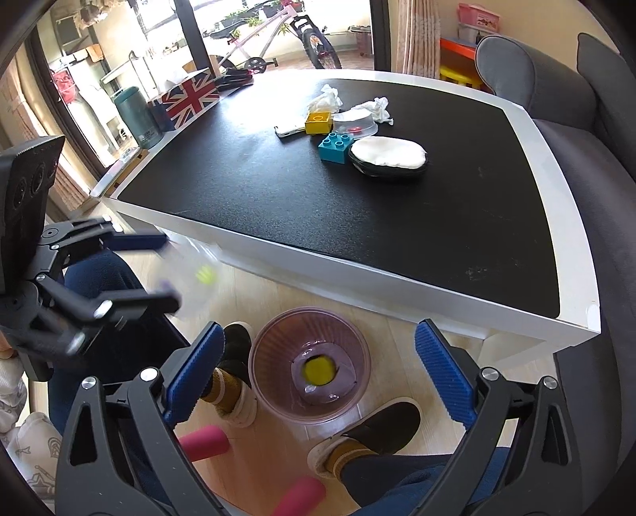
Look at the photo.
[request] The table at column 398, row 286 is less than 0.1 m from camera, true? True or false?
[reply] False.
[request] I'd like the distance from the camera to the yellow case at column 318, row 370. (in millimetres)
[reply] 534 mm.
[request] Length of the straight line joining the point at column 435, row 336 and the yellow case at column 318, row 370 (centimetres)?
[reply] 50.1 cm.
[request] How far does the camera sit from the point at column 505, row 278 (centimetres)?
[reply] 16.3 cm.
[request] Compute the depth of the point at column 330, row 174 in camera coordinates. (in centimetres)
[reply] 25.5 cm.
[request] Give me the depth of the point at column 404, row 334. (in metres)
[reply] 0.578 m.
